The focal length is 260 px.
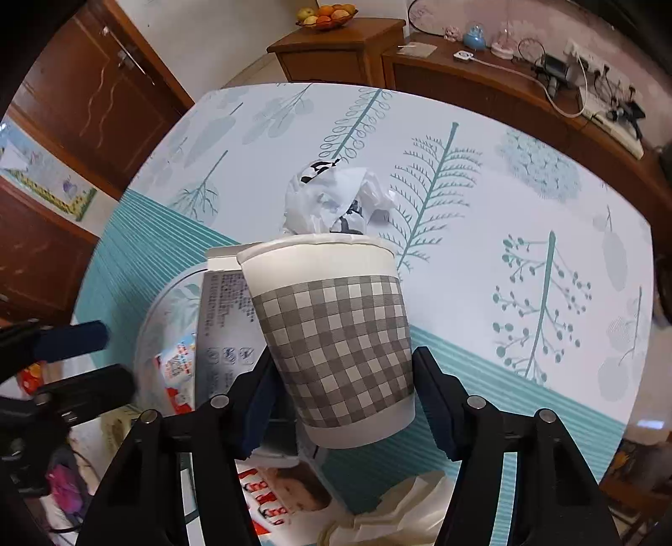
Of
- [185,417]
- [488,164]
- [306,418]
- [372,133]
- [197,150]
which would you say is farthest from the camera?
[197,150]

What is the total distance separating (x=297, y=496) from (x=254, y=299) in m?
0.13

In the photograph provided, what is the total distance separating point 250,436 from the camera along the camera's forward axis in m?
0.07

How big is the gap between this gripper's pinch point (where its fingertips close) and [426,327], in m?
0.05

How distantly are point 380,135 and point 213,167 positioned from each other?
17.4cm

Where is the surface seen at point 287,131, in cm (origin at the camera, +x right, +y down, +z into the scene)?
(-5.8, -15.6, 21.9)

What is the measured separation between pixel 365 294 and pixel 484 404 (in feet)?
0.19

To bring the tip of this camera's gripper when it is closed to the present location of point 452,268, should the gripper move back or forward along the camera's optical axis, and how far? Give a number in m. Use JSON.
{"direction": "forward", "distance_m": 0.024}

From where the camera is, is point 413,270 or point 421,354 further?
point 413,270

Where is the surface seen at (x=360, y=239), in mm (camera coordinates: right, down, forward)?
(5, -19, 97)

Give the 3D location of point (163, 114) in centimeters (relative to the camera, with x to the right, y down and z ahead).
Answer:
(-146.5, -139.8, 131.9)

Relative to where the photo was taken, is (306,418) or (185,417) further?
(306,418)

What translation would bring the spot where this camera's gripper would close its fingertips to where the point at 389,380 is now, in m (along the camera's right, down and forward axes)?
(0.016, -0.001, -0.034)

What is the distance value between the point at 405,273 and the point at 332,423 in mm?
102

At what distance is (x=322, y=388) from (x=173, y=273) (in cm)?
19.2

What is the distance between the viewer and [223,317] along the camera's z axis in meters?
0.13

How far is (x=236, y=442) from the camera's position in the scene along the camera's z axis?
0.197 ft

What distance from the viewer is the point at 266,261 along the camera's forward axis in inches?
3.37

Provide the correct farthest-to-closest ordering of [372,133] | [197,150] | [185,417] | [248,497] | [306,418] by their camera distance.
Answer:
[197,150] → [372,133] → [248,497] → [306,418] → [185,417]

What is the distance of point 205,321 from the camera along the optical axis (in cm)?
13.3

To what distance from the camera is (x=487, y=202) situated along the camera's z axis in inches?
6.32

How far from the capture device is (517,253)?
0.483 feet

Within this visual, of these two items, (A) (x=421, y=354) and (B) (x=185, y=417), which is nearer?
(B) (x=185, y=417)

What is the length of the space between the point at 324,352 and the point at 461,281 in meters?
0.10

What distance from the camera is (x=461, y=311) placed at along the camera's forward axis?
0.15m

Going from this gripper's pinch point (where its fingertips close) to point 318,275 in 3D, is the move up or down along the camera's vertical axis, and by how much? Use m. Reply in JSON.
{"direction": "up", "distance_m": 0.041}

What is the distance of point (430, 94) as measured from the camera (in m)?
0.84
